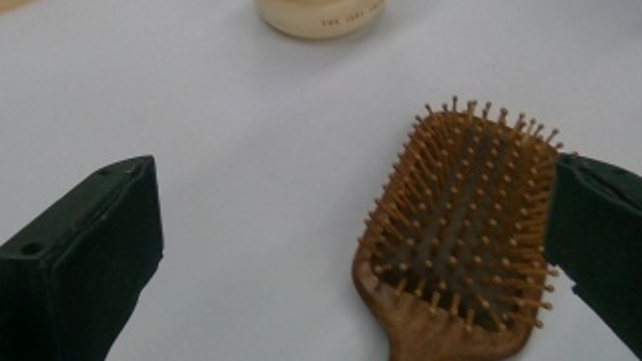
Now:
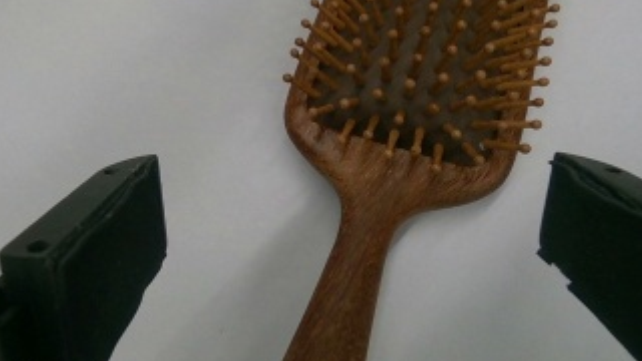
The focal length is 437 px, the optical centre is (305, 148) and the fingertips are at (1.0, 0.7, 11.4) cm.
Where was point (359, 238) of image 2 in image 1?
out of view
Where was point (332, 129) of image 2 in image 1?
[388, 284]
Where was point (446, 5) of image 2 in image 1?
[483, 204]
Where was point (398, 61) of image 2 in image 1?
[444, 240]
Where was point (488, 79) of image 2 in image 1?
[511, 264]
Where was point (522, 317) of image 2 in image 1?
out of view
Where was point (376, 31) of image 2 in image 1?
[428, 214]
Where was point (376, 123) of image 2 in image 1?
[424, 285]
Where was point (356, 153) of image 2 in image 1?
[405, 306]
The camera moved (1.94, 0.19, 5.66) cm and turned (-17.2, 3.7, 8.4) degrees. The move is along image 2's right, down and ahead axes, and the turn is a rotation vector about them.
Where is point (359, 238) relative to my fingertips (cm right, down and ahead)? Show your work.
Match in image 1: out of view, so can't triangulate
Depth ≈ 13.7 cm
Right of the camera = (x − centre x) × depth ÷ focal length = (359 − 305) × 13.7 ÷ 437 = 1.7 cm
Down from the camera = (y − centre y) × depth ÷ focal length = (238 − 148) × 13.7 ÷ 437 = 2.8 cm
Offset = (right, down, depth) − fingertips = (1.7, 2.8, 13.7) − (1.0, 0.7, 11.4) = (0.7, 2.1, 2.3) cm
Would the fingertips close on that exact spot? no
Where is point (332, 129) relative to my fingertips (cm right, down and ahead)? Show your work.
Match in image 1: (388, 284)
Lens distortion: small
Corrected for the turn = (388, 284) rotated by (17.2, -3.7, -8.4) degrees = (365, 138)
Disparity in x = 365 − 332 = 33 px
Pixels from centre = 365 − 305 = 60 px
Depth = (focal length × move right − pixels from centre × move ahead) ÷ disparity = (437 × 1.94 − 60 × 5.66) ÷ 33 = (847.78 − 339.6) ÷ 33 = 508.18 ÷ 33 = 15.4 cm
Right of the camera = (x − centre x) × depth ÷ focal length = (332 − 305) × 15.4 ÷ 437 = 1.0 cm
Down from the camera = (y − centre y) × depth ÷ focal length = (129 − 148) × 15.4 ÷ 437 = -0.7 cm
Offset = (right, down, depth) − fingertips = (1.0, -0.7, 15.4) − (1.0, 0.7, 11.4) = (0.0, -1.4, 4.0) cm
Would the fingertips close on that exact spot? no
